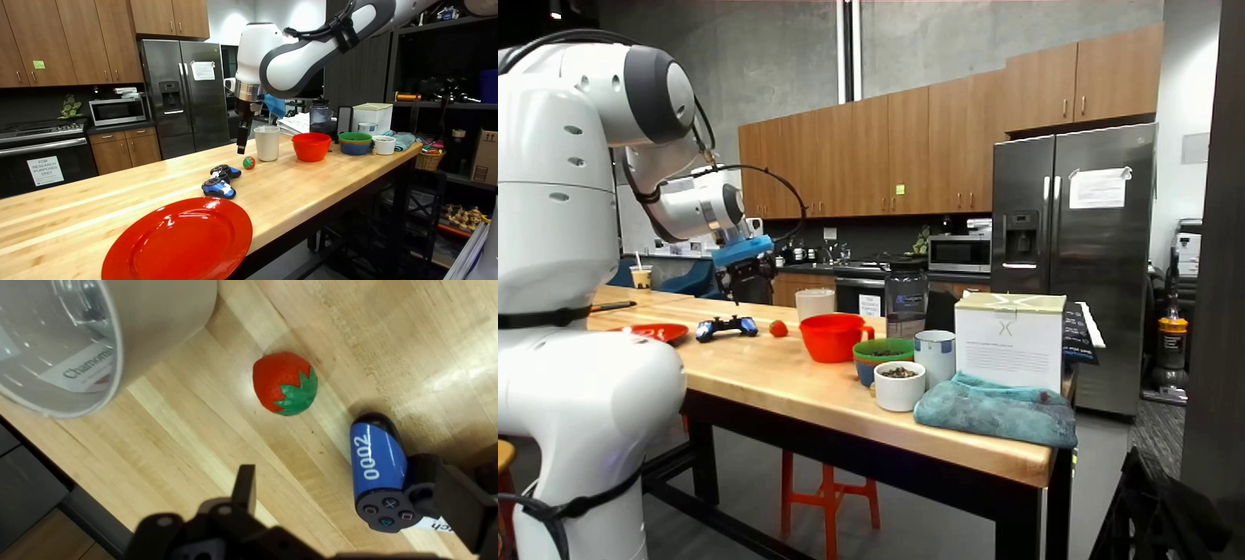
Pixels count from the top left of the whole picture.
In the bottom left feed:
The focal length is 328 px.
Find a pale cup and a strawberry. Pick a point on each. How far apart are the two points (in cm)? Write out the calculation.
Pale cup: pixel (173, 315), depth ≈ 17.4 cm
Strawberry: pixel (285, 384), depth ≈ 21.3 cm
Offset in the image plane ≈ 6.7 cm
Depth offset = 21.3 - 17.4 = 3.9 cm
Distance = √(offset in the image plane² + depth offset²) = √(6.7² + 3.9²) = 7.8 cm
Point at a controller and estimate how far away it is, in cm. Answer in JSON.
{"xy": [378, 464], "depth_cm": 22.9}
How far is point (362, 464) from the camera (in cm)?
23.4
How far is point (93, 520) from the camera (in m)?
2.359
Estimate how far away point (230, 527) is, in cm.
10.3
